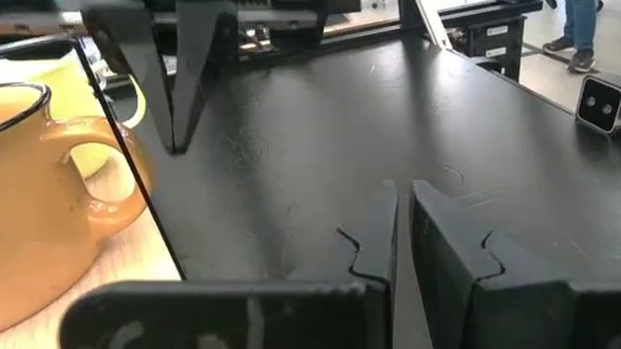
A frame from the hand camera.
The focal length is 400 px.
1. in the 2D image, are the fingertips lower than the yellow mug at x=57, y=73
Yes.
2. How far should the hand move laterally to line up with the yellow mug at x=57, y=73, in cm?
Left 23.7 centimeters.
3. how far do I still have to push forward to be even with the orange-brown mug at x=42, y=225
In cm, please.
Roughly 7.2 centimeters.
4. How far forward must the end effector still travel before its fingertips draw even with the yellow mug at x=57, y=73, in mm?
Roughly 187 millimeters.
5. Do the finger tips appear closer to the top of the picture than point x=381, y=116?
No.
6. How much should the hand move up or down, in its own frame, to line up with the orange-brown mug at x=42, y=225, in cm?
Down 5.6 centimeters.
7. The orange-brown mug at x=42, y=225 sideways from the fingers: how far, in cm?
Left 17.2 centimeters.
